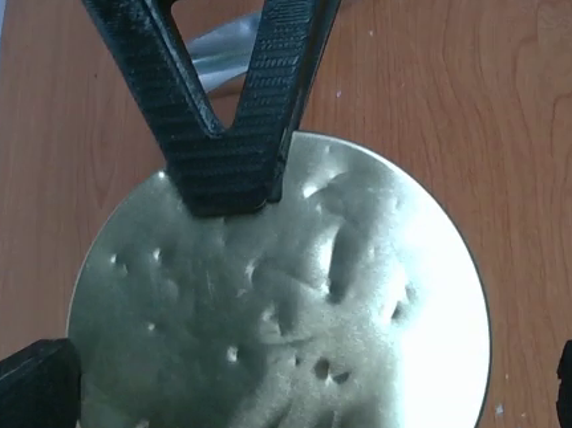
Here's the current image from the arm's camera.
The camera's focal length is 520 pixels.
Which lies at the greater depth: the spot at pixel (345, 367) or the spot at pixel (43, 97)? The spot at pixel (43, 97).
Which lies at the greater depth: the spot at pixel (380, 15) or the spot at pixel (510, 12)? The spot at pixel (380, 15).
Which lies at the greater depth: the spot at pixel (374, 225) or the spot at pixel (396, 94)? The spot at pixel (396, 94).
